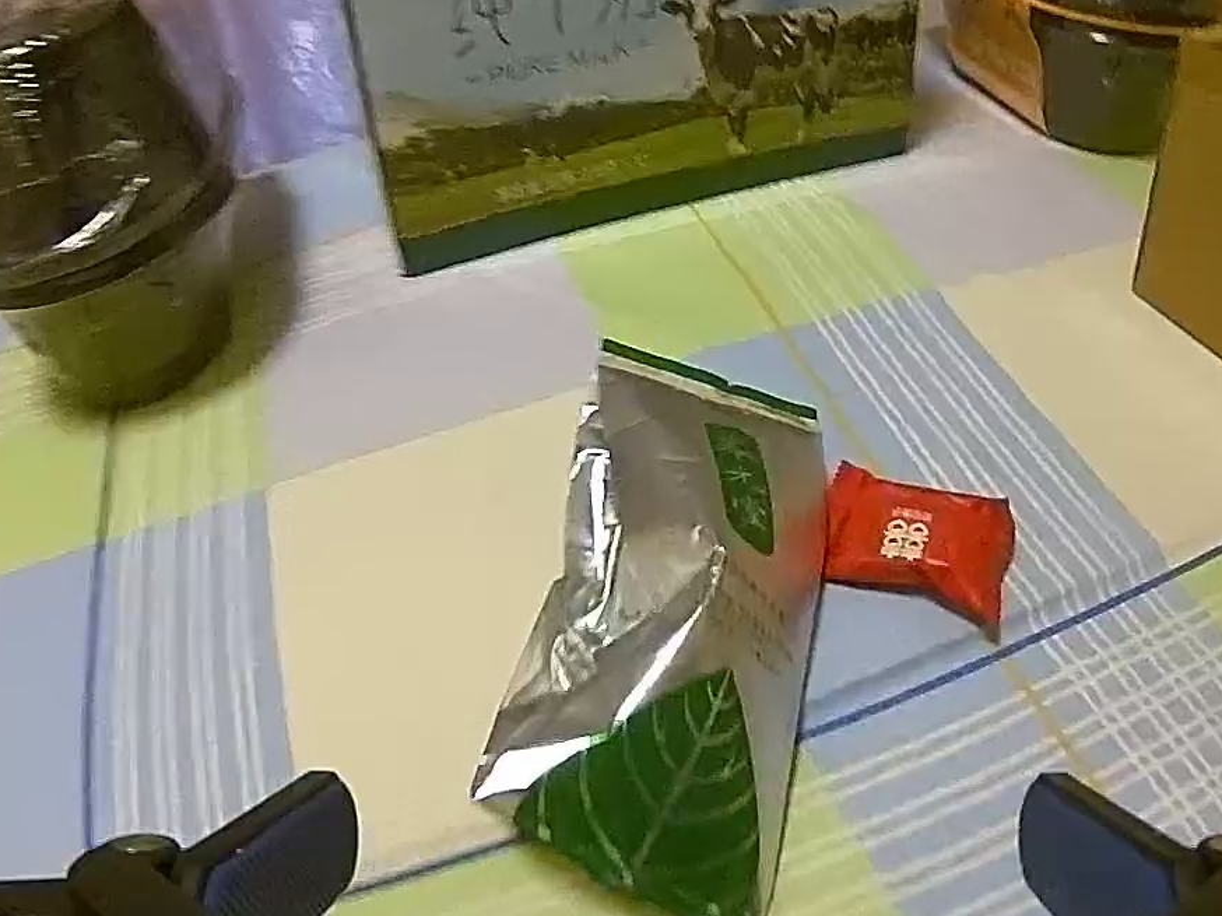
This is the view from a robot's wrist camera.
Prompt: Turned upside down by a half turn, would the image show the small red candy @ [892, 533] in its right half?
Response: no

Prompt: Scanning the picture right to left like Arabic text, which would you reach first, the small red candy @ [892, 533] or the silver foil tea pouch @ [643, 729]?
Response: the small red candy

Prompt: If y coordinates were measured upward from the bottom edge of the photo, which of the silver foil tea pouch @ [643, 729] or the small red candy @ [892, 533] would have the larger y?
Response: the small red candy

